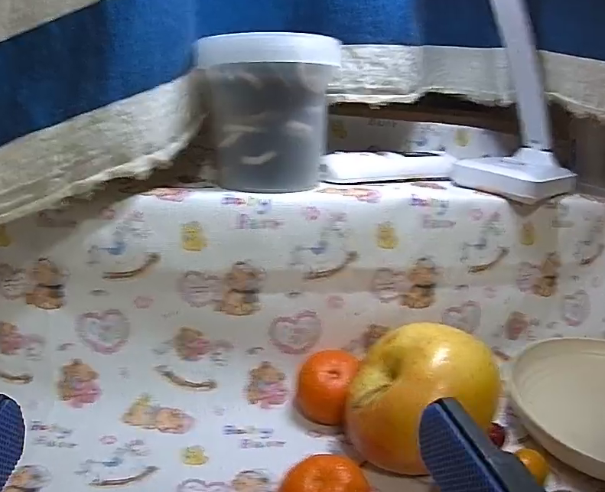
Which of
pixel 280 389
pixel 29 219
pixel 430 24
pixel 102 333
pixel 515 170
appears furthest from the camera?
pixel 430 24

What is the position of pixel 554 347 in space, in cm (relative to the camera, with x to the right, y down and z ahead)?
(22.3, 8.3, 36.3)

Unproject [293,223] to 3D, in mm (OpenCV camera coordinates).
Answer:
(-6, -14, 307)

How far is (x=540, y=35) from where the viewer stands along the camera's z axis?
1.116 feet

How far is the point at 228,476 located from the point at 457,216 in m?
0.238

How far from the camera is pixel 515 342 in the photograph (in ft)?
1.207

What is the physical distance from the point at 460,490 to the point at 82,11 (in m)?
0.283

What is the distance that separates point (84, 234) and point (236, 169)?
4.37 inches

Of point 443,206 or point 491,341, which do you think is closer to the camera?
point 443,206

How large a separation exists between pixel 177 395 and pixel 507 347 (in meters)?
0.268

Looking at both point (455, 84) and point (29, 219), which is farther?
point (455, 84)

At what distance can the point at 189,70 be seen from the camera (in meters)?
0.298

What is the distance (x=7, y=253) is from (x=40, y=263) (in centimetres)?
2.6

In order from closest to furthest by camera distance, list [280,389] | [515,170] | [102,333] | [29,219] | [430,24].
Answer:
1. [29,219]
2. [102,333]
3. [280,389]
4. [515,170]
5. [430,24]

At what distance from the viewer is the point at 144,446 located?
0.259 meters

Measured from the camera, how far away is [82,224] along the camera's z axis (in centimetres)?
27.6

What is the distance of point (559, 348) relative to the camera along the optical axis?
0.362 meters

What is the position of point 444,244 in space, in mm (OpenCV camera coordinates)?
(106, -2, 338)

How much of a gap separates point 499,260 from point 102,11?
0.329m

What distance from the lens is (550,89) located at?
36.9 centimetres

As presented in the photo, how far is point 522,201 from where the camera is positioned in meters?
0.342

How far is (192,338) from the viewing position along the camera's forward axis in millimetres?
309

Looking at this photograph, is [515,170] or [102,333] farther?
[515,170]
